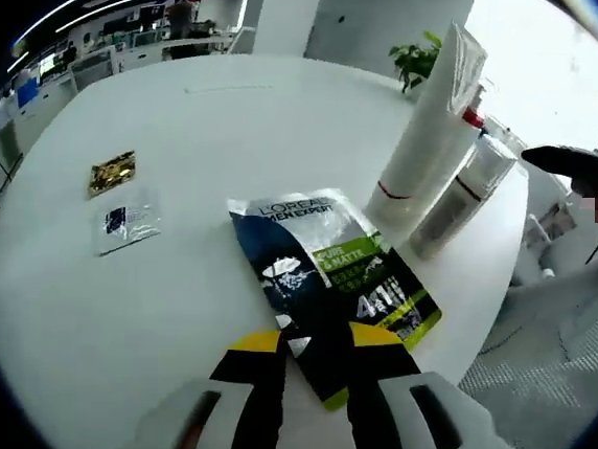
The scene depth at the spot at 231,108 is 31.4 cm.
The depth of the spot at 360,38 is 206.3 cm.
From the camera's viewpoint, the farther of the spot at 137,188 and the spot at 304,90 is the spot at 304,90.
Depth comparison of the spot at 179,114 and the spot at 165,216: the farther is the spot at 179,114.
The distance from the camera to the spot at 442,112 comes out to 11.6 cm.
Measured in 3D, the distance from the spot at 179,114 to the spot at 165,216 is 21.7 cm.
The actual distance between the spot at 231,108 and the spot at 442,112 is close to 31.0 cm.
